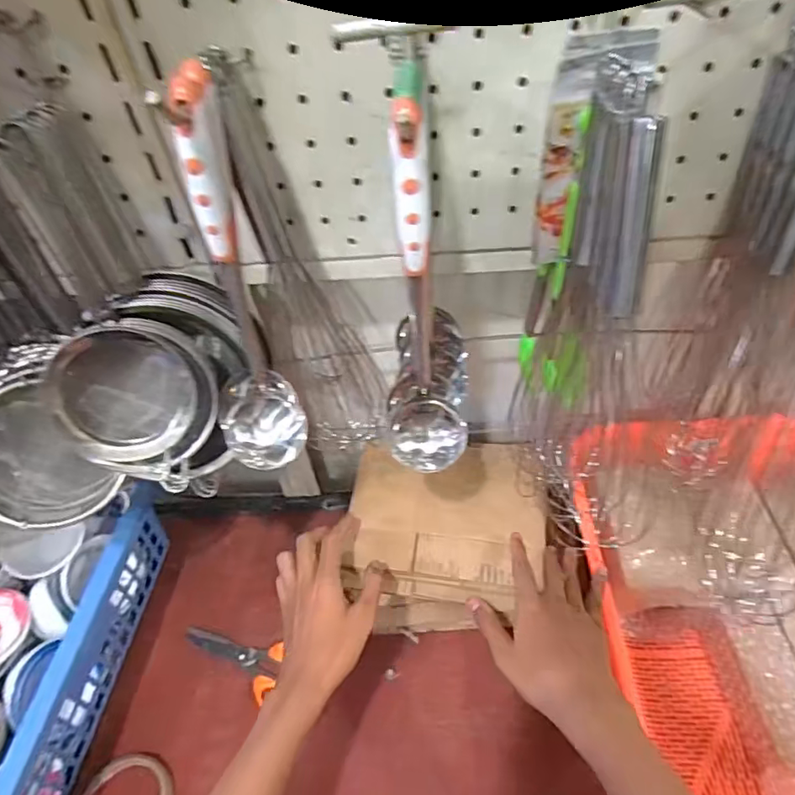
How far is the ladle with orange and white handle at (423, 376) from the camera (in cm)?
34.5
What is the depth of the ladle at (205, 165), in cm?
35.3
